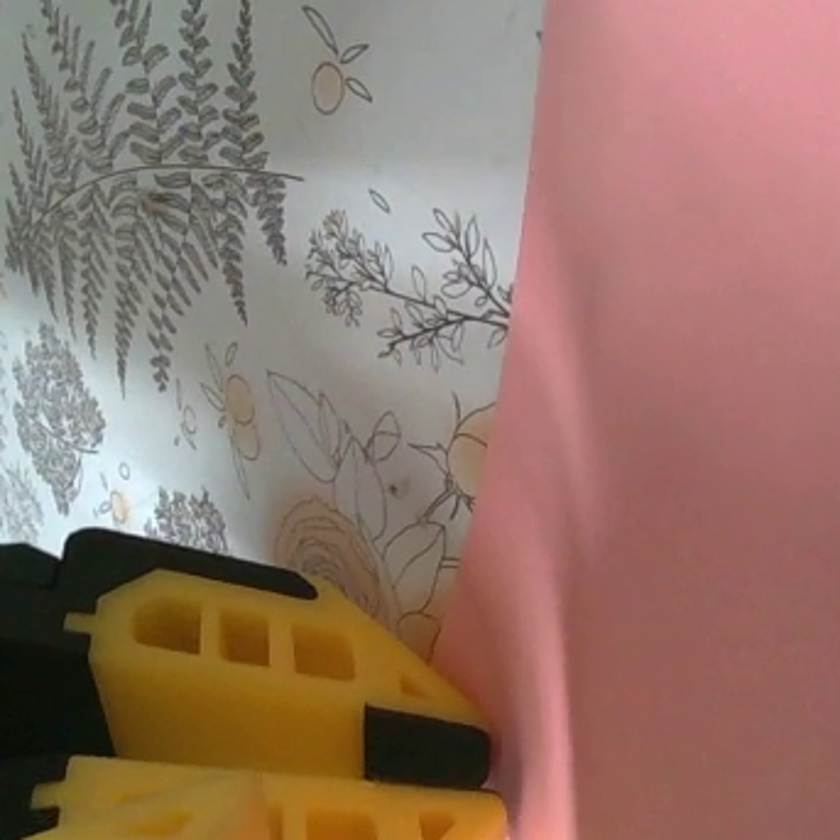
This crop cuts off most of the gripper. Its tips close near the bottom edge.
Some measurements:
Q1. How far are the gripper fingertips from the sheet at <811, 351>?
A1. It's 5.6 centimeters.

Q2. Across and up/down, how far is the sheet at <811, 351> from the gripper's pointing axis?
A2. Move 3.4 centimeters right and 4.1 centimeters up.

